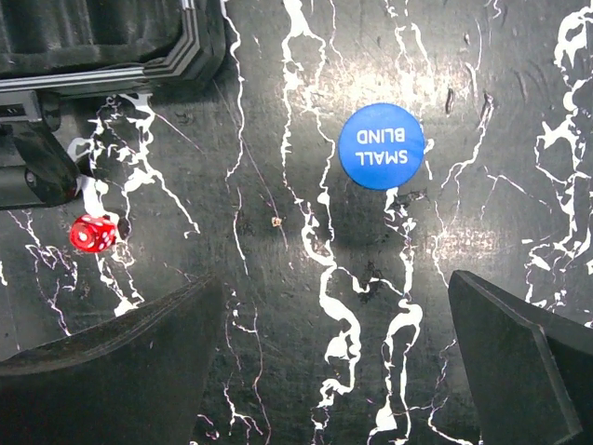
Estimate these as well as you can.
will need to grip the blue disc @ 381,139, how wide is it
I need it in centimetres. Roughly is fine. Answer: 5
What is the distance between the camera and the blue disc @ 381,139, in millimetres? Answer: 229
